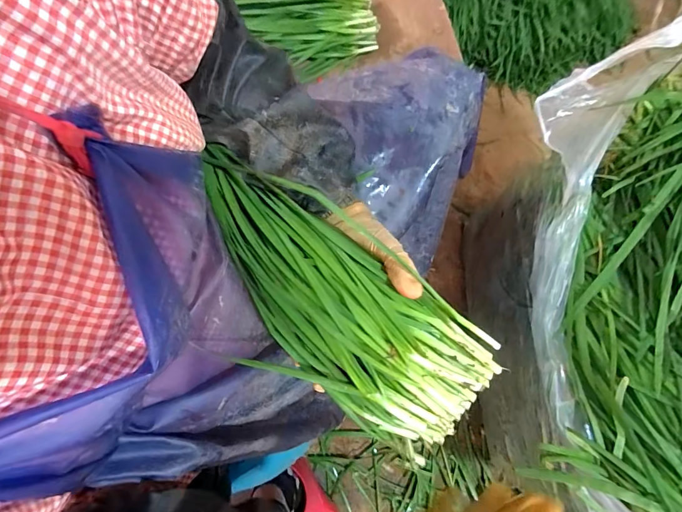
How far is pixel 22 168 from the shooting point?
0.470 feet

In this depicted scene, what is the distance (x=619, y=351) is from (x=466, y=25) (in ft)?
2.962

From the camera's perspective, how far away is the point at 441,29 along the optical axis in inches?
25.90

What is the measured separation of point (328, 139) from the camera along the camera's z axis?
346mm

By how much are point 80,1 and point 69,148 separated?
63 millimetres

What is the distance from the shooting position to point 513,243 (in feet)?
1.940

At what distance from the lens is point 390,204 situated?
16.38 inches

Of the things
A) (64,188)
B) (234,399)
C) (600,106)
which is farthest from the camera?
(600,106)

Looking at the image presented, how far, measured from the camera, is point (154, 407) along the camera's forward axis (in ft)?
0.961

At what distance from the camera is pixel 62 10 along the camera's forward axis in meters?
0.145

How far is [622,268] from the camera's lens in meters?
0.463

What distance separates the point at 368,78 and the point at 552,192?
0.289 metres

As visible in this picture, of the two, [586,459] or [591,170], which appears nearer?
[586,459]

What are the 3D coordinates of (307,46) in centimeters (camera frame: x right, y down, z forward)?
(-5.2, -32.5, 56.3)

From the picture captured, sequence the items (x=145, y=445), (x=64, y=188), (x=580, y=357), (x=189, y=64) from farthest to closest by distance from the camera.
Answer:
(x=580, y=357) → (x=145, y=445) → (x=189, y=64) → (x=64, y=188)

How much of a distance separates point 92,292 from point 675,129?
2.041 ft

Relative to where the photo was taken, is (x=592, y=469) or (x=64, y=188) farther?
(x=592, y=469)

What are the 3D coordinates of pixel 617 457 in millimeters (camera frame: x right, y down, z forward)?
(275, 200, 361)

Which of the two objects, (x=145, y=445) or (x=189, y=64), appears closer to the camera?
(x=189, y=64)

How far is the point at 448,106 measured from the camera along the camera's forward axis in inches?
15.93

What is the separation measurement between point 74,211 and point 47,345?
0.063 meters

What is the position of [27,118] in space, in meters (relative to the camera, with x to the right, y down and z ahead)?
(-0.136, -0.060, 0.158)

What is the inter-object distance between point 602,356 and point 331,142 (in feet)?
1.257
